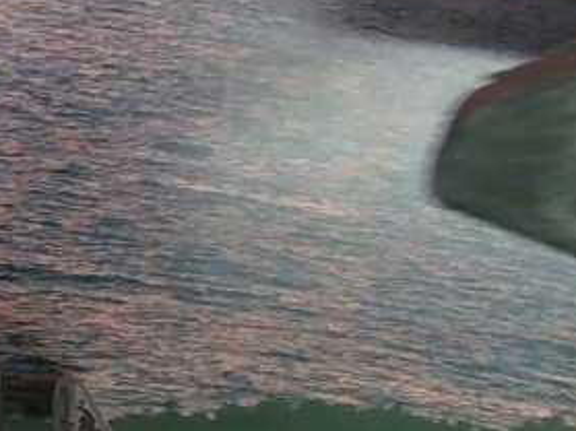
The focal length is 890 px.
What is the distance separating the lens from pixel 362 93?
138mm

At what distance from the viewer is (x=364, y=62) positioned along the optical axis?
136mm

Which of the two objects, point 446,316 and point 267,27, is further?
point 446,316

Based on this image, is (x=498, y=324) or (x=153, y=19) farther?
(x=498, y=324)

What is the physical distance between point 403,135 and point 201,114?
32 millimetres

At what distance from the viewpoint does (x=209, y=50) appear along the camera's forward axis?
127mm

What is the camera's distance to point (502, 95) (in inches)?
3.88

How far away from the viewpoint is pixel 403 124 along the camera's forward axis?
0.142 metres

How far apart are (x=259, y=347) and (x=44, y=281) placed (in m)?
0.039

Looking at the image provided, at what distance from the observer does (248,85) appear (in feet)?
0.430

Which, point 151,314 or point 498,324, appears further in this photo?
point 498,324

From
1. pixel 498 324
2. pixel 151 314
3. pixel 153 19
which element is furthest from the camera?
pixel 498 324

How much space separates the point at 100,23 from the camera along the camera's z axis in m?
0.120

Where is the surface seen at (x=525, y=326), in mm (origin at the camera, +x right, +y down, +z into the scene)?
(40, 20, 166)

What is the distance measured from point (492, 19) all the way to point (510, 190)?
47mm

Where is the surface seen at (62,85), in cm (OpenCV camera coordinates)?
(-3.2, -1.8, 12.2)

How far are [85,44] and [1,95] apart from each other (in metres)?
0.014

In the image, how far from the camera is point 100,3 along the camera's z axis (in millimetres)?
119

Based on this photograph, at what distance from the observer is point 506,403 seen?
0.570ft

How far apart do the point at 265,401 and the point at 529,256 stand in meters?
0.050

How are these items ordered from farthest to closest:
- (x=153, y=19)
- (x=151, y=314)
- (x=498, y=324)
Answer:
(x=498, y=324) > (x=151, y=314) > (x=153, y=19)

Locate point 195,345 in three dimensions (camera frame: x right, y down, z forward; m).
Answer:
(-0.016, 0.022, 0.148)
